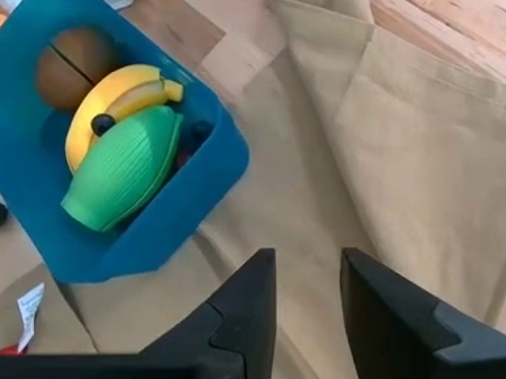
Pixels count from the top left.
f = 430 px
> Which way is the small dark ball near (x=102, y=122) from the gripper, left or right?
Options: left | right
left
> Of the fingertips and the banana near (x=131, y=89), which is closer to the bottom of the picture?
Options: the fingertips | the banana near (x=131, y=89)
the fingertips
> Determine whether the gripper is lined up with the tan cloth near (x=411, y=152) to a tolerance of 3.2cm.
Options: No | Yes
No
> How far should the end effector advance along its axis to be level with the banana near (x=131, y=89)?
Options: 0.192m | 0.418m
0.192m
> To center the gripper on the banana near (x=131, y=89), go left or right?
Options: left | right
left
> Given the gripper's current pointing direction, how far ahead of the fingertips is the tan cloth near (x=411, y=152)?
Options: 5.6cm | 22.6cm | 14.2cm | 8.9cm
14.2cm
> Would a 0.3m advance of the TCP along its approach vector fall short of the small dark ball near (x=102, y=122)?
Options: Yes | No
No
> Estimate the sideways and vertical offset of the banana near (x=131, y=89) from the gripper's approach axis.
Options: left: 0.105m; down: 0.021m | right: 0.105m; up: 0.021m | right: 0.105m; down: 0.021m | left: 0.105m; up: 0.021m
left: 0.105m; up: 0.021m
